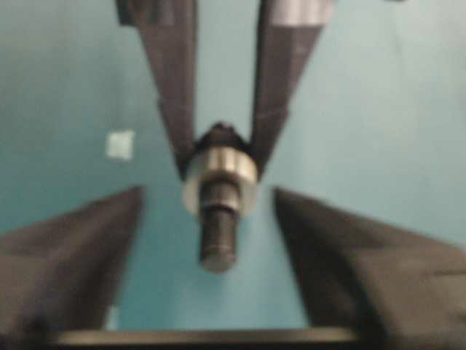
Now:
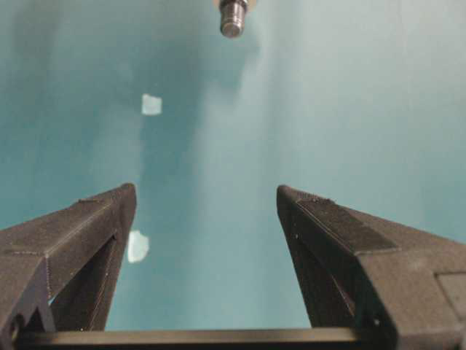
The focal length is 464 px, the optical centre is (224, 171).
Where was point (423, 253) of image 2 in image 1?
on the gripper
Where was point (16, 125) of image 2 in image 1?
out of view
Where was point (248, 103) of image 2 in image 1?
[238, 300]
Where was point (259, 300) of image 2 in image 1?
out of view
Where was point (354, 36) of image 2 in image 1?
[369, 196]
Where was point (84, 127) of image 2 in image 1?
out of view
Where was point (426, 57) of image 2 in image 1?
[460, 219]
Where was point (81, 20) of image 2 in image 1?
[12, 189]
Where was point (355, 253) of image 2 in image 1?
on the gripper
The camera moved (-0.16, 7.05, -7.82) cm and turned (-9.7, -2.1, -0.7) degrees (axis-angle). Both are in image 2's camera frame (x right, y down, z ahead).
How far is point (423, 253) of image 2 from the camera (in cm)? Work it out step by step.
Match in image 1: it moves with the camera, so can't triangulate
Depth by eye ≈ 8.1 cm
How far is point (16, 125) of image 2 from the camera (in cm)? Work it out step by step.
Match in image 1: out of view, so can't triangulate
Depth by eye ≈ 28.1 cm
